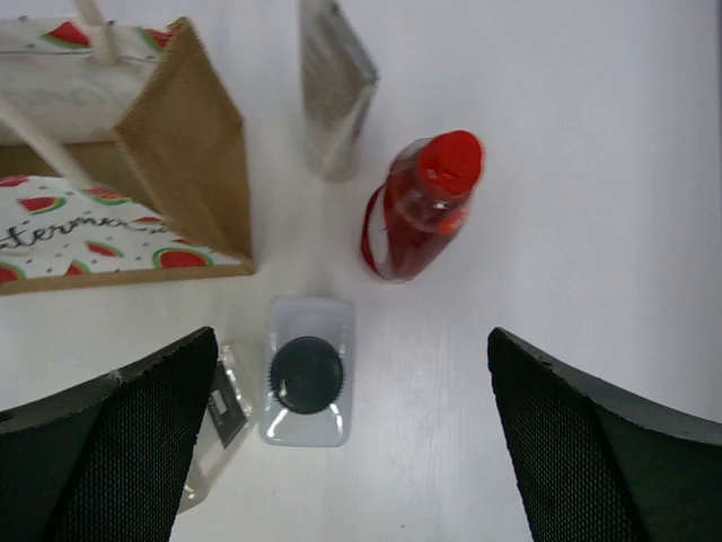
How much farther off is point 332,436 than point 143,433? Write numbers in words.
twelve centimetres

What's the depth to the flat grey tube at 335,92? Write numbers in words.
twenty-five centimetres

Point 688,521 is it farther from camera than the dark cap at 307,383? Write 1 for yes and 0 for no.
0

Could you tell me how far apart the flat grey tube at 335,92 and the dark cap at 307,383 really are? Write numbers in words.
sixteen centimetres

The red bottle at 423,209 — depth? Write numbers in words.
twenty-two centimetres

Depth check: which is nearer the camera, point 551,514 or point 675,23?
point 551,514

If I drew a straight line from point 332,436 to point 675,23, how long would it be? Write numbers in words.
fifty-two centimetres

